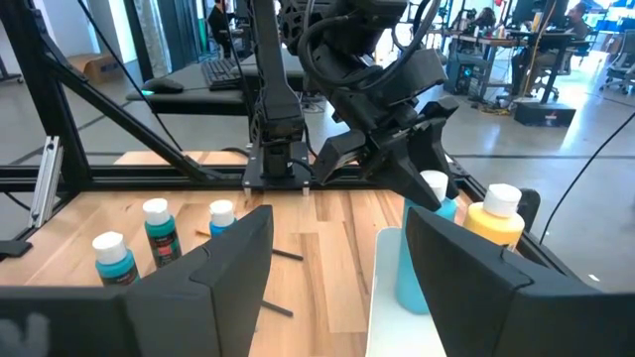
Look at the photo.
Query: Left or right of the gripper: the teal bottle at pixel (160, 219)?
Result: left
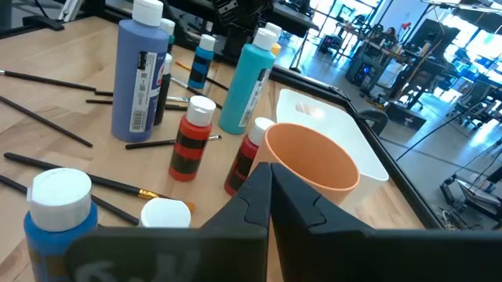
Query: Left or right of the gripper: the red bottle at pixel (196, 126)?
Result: left
